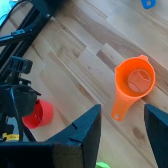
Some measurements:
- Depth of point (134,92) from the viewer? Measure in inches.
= 13
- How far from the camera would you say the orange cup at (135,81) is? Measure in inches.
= 14
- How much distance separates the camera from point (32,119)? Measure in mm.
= 457
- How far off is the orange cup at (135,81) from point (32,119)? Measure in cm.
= 31
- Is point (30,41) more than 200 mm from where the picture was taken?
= yes
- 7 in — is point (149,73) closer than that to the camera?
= no
